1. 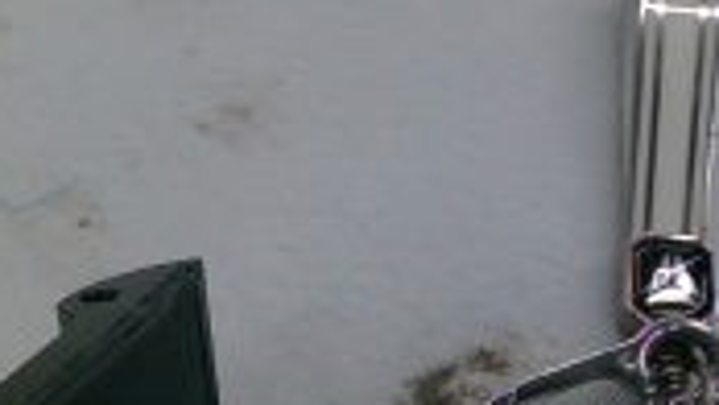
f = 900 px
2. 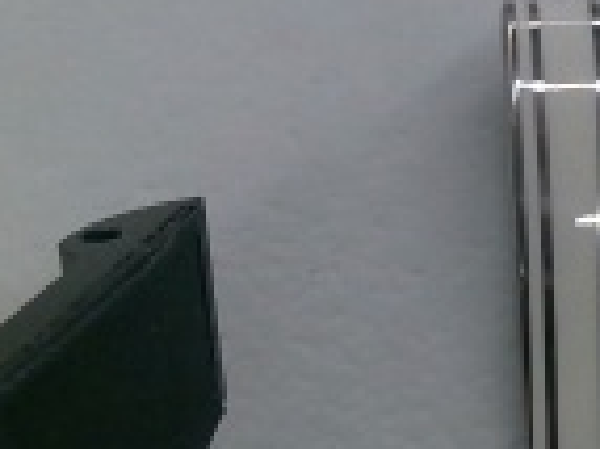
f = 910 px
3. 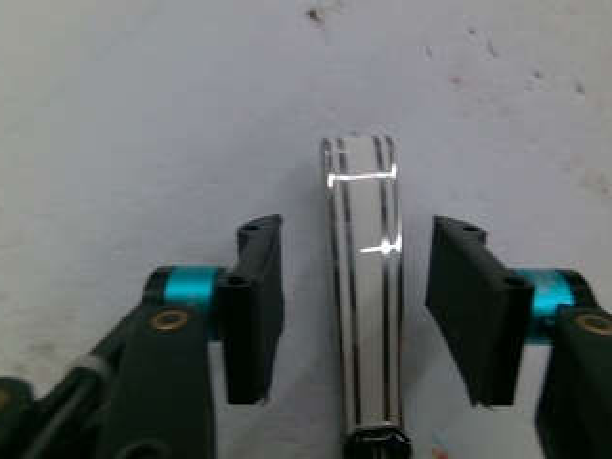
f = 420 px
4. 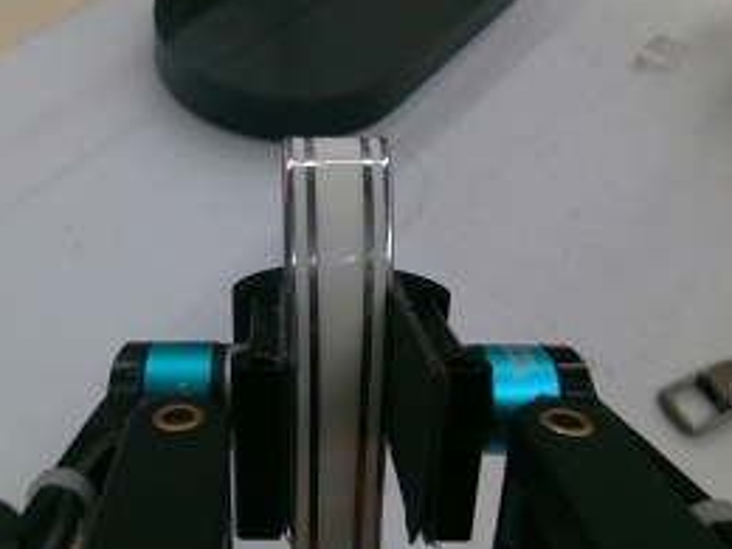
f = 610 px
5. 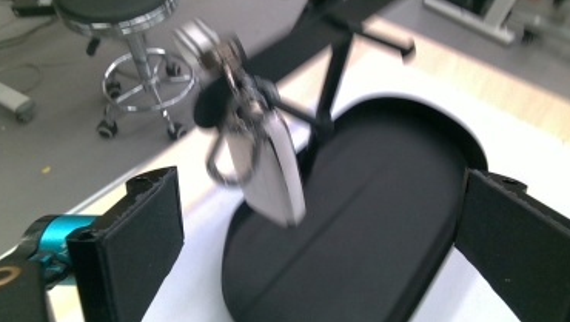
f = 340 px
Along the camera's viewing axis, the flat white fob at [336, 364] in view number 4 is 9 centimeters out.
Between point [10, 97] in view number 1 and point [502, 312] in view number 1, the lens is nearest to point [502, 312] in view number 1.
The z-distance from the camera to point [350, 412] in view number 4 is 9 centimeters.
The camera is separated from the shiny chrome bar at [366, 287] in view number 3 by 10 centimeters.
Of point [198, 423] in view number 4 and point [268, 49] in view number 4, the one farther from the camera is point [268, 49] in view number 4.
